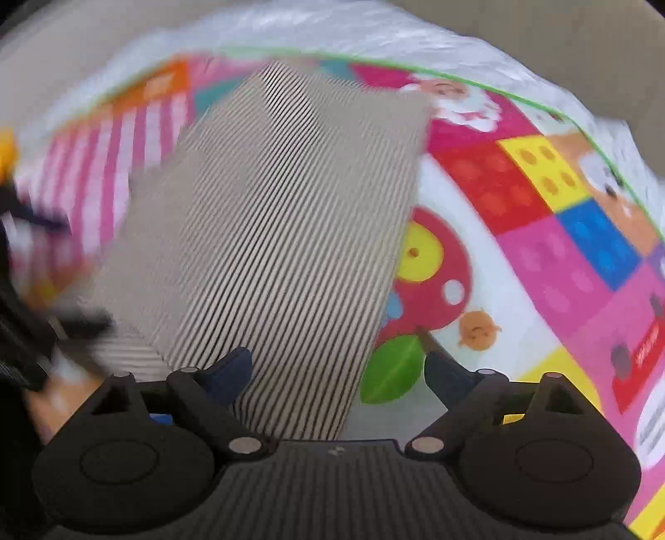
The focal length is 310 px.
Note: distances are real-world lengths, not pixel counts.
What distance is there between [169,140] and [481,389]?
0.997 ft

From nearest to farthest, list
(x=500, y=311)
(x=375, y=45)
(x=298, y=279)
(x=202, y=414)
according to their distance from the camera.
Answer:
1. (x=202, y=414)
2. (x=298, y=279)
3. (x=500, y=311)
4. (x=375, y=45)

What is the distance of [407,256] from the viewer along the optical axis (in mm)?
198

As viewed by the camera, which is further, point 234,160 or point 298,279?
point 234,160

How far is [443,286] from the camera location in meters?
0.19

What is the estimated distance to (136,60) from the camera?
357mm

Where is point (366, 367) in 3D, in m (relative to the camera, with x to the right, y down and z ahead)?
(0.016, 0.046, 0.164)

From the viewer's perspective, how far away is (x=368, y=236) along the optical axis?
17.6cm

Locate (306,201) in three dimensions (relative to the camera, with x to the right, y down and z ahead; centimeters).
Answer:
(-1.8, -4.8, 18.1)

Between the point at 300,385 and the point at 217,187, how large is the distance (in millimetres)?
131

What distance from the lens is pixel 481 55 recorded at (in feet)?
1.28

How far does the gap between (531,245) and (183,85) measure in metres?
0.40

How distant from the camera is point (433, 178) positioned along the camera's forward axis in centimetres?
23.3

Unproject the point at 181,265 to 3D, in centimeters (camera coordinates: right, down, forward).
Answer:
(-8.9, -1.0, 16.1)

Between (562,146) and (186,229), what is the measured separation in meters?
0.41

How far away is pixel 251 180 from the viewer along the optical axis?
185 mm

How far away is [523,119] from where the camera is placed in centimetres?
29.2

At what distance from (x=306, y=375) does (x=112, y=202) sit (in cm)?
20.3

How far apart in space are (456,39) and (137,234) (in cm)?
60.4

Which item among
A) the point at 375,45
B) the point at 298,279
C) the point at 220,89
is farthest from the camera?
the point at 375,45

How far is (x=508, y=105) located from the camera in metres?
0.30

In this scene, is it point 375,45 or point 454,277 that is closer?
point 454,277

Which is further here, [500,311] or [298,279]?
[500,311]
